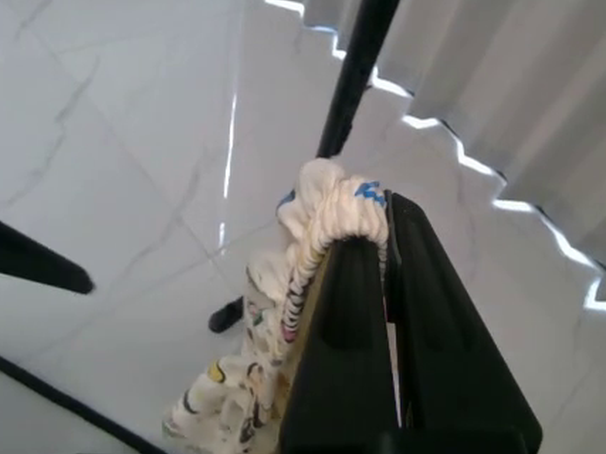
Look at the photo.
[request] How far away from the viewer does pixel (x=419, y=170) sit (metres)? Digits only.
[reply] 1.388
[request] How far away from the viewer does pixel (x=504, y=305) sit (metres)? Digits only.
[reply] 1.182
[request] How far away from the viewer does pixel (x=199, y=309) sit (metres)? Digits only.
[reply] 1.030
